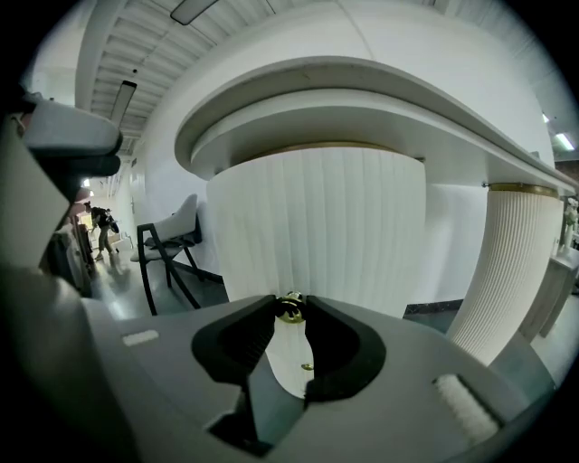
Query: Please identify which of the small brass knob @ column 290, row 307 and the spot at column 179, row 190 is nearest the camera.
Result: The closer one is the small brass knob @ column 290, row 307.
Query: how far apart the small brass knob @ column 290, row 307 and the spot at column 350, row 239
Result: About 2.8 in apart.
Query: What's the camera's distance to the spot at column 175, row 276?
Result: The camera is 26.3 in from the spot at column 175, row 276.
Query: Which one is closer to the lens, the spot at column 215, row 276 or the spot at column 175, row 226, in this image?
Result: The nearer one is the spot at column 175, row 226.
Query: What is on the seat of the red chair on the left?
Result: The chair isn't red; it's grey with dark legs.
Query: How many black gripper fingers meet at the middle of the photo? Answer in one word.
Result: Two
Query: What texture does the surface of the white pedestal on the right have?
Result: It has narrow vertical ridges running along it.
